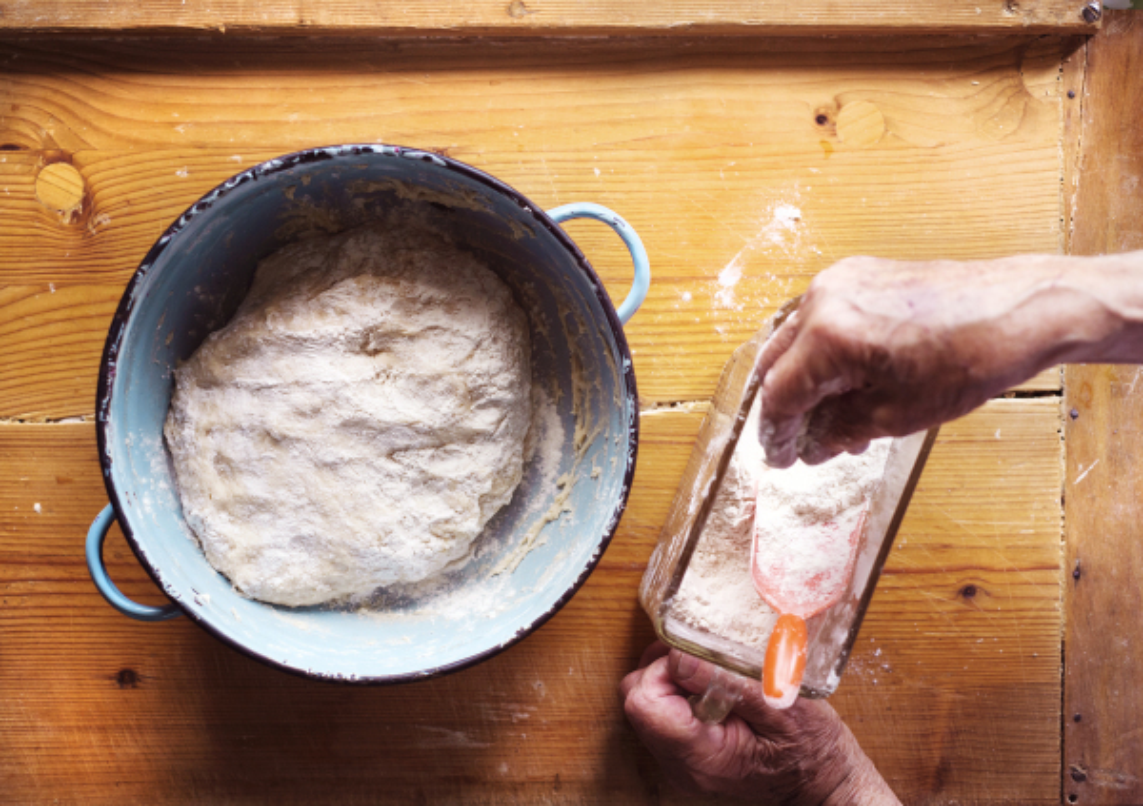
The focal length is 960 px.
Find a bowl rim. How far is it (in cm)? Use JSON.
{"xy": [282, 166], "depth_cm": 50.9}
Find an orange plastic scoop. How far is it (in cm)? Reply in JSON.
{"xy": [799, 589], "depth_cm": 54.4}
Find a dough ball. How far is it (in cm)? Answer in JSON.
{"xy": [351, 418], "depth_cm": 57.1}
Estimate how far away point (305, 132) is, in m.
0.620
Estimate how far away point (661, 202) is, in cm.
62.9
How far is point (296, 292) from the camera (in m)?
0.587
